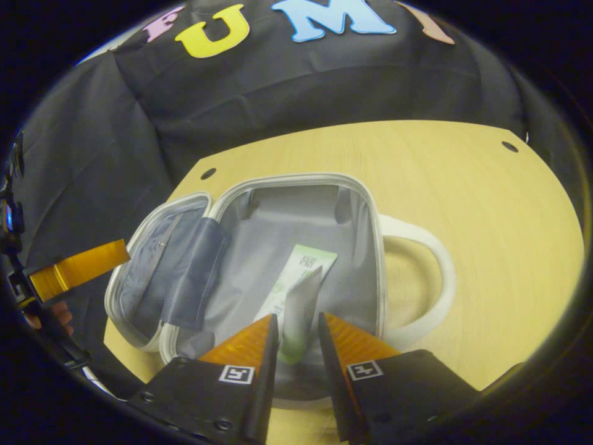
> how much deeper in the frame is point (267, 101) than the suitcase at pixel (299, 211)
12.5 inches
